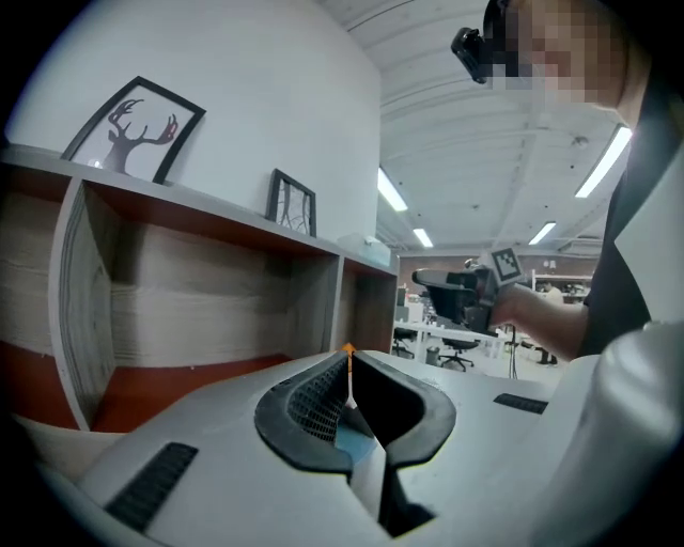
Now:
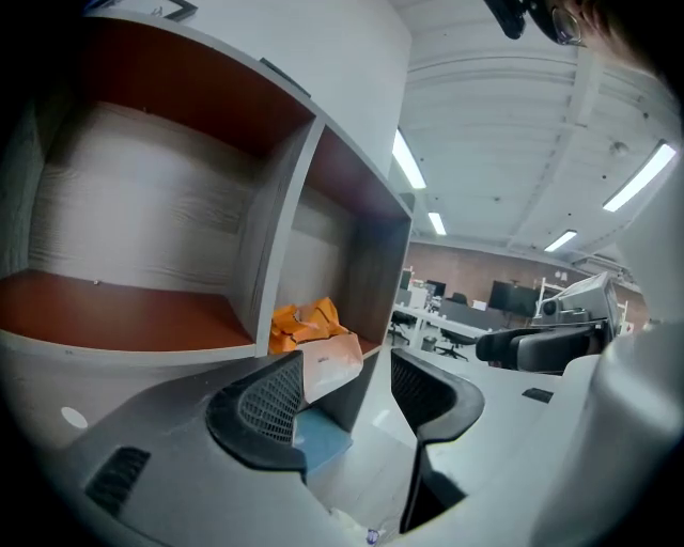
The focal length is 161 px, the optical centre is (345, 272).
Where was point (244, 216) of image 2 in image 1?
[291, 303]
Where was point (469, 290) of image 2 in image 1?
hidden
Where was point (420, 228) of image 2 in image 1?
[408, 243]
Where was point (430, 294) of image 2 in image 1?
[426, 306]
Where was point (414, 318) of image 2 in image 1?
[414, 332]
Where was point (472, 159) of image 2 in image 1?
[447, 176]
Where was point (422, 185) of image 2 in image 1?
[404, 207]
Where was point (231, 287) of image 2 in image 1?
[290, 349]
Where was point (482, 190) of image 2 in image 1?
[460, 201]
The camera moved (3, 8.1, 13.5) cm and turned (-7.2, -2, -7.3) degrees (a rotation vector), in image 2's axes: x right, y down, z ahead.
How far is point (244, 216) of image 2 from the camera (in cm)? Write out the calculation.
Same point in image 1: (291, 303)
Lens distortion: too large to triangulate
Estimated depth: about 18.2 cm
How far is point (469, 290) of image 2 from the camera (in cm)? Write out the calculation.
Same point in image 1: hidden, so can't triangulate
Estimated depth: about 385.8 cm
